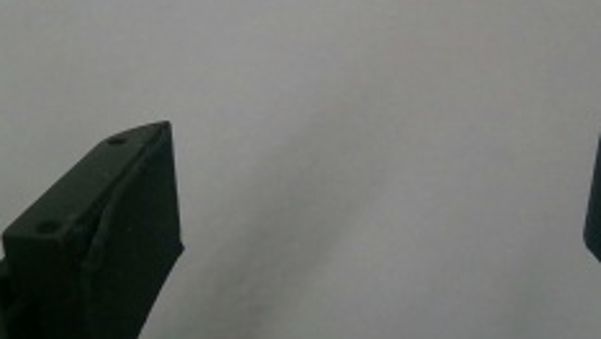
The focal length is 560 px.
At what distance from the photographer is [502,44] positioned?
0.195m

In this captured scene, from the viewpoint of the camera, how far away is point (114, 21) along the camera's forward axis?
0.562ft

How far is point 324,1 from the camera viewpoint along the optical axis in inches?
7.39

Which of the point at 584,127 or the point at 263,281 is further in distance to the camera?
the point at 584,127

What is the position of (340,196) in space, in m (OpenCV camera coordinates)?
(0.012, 0.008, 0.164)

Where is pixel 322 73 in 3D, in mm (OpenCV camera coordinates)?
(7, -31, 177)

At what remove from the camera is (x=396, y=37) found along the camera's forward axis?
18.8 centimetres

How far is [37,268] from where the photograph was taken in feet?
0.228

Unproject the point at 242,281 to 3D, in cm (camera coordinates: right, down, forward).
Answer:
(-1.5, 3.0, 15.1)

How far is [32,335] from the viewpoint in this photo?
0.232 ft

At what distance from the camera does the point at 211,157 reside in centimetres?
16.1

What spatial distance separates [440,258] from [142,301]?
100mm

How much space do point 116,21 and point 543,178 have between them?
14.4 centimetres

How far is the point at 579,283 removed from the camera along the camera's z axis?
167 mm

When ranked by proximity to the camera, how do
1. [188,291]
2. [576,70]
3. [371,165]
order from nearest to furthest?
[188,291]
[371,165]
[576,70]

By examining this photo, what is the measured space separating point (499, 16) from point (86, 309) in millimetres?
179

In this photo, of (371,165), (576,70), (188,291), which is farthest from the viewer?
(576,70)

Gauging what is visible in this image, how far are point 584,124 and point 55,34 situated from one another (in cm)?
17.4

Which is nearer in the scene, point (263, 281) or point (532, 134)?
point (263, 281)

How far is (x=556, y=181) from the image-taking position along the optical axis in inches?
7.02

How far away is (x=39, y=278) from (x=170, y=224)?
0.099 ft

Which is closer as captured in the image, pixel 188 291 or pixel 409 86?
pixel 188 291
